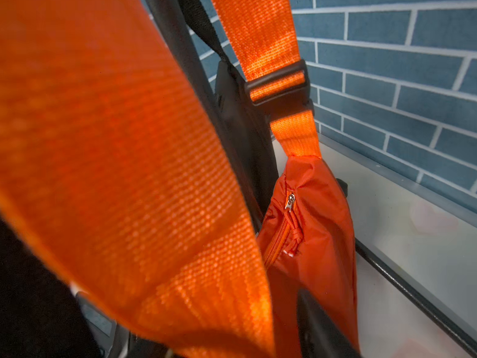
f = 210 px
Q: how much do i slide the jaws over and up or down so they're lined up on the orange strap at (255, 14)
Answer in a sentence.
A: You'd go 1.1 cm right and 11.5 cm up.
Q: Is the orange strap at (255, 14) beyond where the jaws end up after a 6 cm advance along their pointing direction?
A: yes
